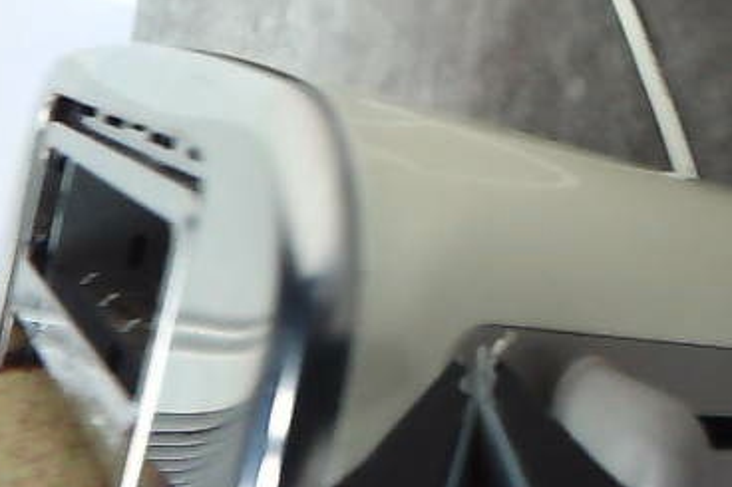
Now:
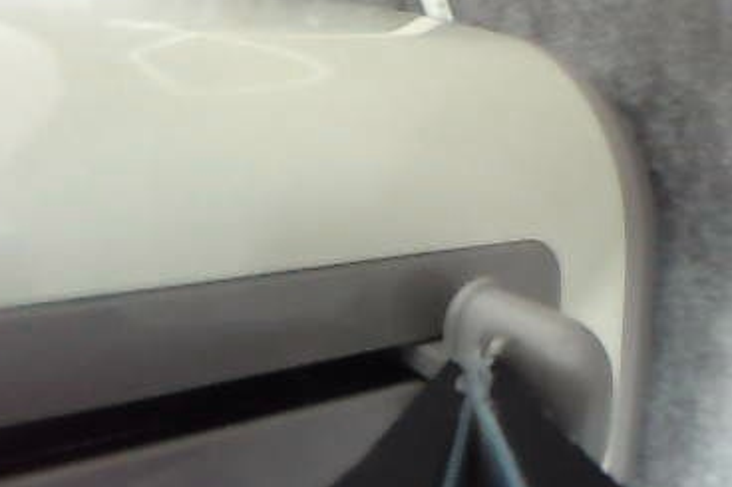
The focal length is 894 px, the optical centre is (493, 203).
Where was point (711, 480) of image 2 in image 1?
out of view
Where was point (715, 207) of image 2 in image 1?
out of view
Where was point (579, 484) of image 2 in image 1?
on the gripper
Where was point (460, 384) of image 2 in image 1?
on the gripper
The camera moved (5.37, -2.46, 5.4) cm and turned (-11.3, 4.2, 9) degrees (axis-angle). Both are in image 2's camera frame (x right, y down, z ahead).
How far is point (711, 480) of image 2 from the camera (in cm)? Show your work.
Match in image 1: out of view, so can't triangulate
Estimated depth ~ 19.4 cm
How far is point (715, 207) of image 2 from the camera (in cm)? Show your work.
Match in image 1: out of view, so can't triangulate
Estimated depth ~ 18.8 cm
